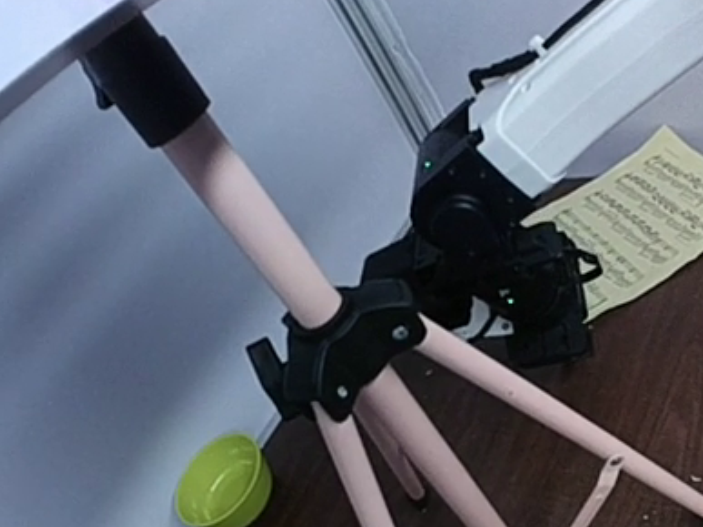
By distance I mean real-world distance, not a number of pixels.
Going straight from the spot at pixel <278, 57> to the spot at pixel <86, 93> covers 26.0 cm.
For the spot at pixel <464, 139> versus the spot at pixel <649, 457>, the deeper object is the spot at pixel <649, 457>.
In this photo, of the spot at pixel <509, 84> and the spot at pixel <669, 238>, the more distant one is the spot at pixel <669, 238>.
The camera sees the spot at pixel <278, 57> at a depth of 73.8 cm.
The range from the camera to the spot at pixel <86, 93> is 56.3 cm.
From the spot at pixel <649, 457> to the spot at pixel <669, 238> it is 26.3 cm.
From where the picture was taken, the spot at pixel <24, 220> is about 51.9 cm away.
